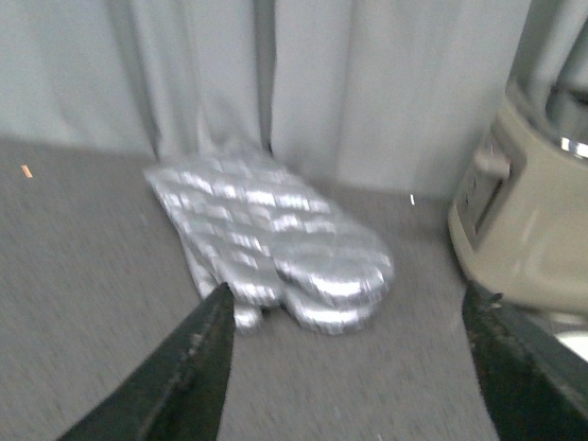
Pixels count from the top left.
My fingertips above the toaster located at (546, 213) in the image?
No.
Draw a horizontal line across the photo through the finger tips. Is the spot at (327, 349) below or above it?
In the photo, the spot at (327, 349) is below the finger tips.
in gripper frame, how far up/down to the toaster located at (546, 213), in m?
Move 0.107 metres down.
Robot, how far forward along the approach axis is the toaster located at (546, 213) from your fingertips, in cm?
Around 22.8 centimetres to go.
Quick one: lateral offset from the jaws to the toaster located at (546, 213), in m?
It comes to 0.193 metres right.
